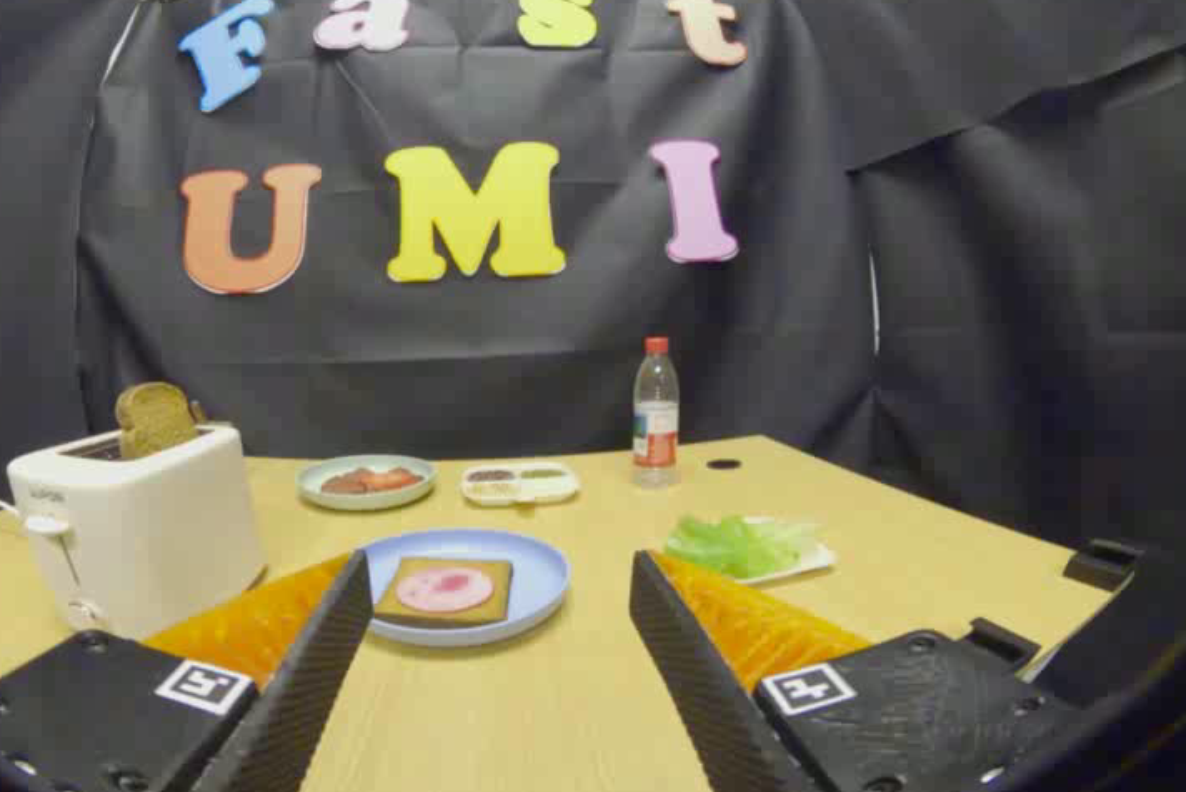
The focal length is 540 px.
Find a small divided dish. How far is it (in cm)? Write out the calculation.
Location: (520, 482)
Opposite edges: (460, 488), (578, 480)
Apparent size = sqrt((578 - 460)**2 + (488 - 480)**2) = 118 px
Real size ~ 16.2 cm
Depth = focal length * real size / apparent size = 540 * 16.2 / 118 = 74.1 cm
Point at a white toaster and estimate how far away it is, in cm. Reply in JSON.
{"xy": [134, 527], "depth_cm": 23.9}
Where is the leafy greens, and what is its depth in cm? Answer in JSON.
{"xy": [733, 542], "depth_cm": 43.1}
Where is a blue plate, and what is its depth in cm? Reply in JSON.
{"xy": [542, 581], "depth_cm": 40.2}
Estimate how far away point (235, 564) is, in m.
0.35
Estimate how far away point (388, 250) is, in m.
1.04
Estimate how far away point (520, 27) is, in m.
1.06
